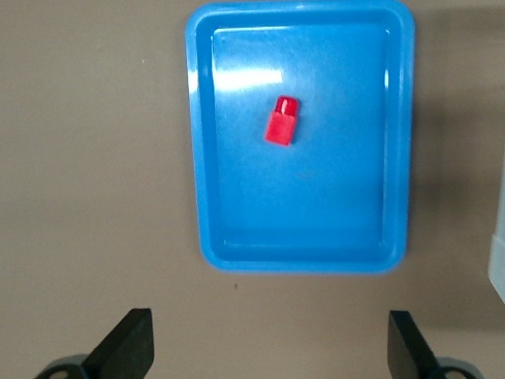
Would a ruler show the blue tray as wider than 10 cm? Yep
